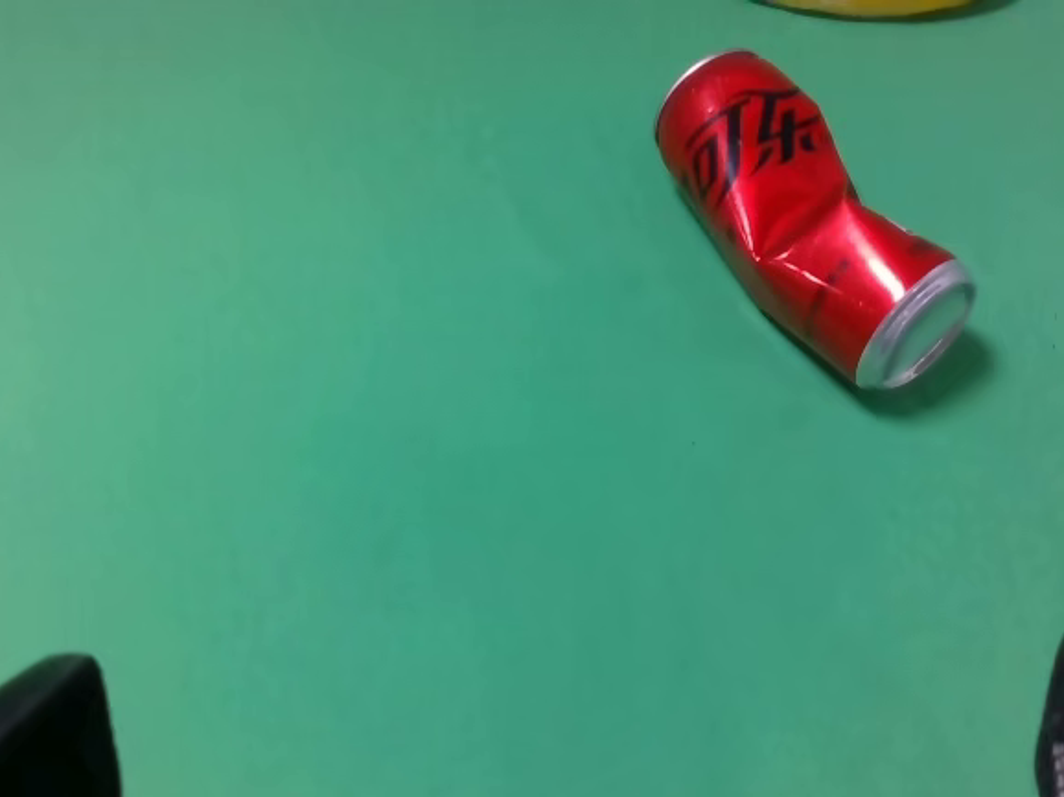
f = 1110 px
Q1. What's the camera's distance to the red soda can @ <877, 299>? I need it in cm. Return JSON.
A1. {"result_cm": 37.3}

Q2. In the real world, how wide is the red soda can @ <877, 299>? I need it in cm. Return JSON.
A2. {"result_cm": 5.1}

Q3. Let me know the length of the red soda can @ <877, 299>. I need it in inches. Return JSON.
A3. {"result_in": 5.9}

